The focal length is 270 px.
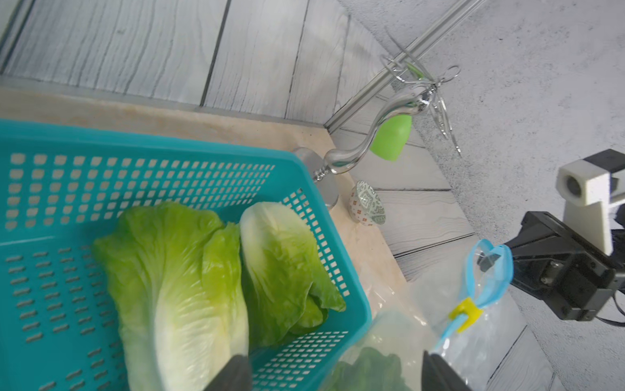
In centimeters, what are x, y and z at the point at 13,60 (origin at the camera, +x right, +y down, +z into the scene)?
(-28.2, -11.9, 28.2)

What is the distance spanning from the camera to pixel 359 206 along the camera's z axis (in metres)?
0.609

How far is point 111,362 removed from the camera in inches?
9.18

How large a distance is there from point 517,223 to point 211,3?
73.7cm

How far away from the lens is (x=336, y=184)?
611 millimetres

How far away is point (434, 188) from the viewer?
707 millimetres

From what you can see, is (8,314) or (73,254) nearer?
(8,314)

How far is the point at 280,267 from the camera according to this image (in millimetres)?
304

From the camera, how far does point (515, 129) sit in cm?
61.0

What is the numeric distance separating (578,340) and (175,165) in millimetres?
882

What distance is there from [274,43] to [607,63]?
651mm

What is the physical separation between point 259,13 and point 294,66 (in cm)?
13.4

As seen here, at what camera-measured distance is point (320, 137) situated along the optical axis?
0.711 metres

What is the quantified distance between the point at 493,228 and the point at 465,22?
47.0 centimetres

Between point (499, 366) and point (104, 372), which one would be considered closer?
point (104, 372)

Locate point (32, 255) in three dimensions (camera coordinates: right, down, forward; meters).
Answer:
(-0.224, 0.045, 0.231)

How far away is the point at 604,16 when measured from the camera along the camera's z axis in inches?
20.08

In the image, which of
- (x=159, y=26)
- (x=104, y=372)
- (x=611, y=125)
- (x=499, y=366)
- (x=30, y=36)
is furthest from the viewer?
(x=499, y=366)

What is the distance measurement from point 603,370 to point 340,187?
718 millimetres

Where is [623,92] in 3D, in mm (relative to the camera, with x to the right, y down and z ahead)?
(616, -192, 507)

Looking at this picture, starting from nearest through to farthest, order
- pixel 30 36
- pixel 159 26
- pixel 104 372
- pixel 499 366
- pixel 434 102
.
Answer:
1. pixel 104 372
2. pixel 30 36
3. pixel 159 26
4. pixel 434 102
5. pixel 499 366

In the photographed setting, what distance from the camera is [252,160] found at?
336 millimetres
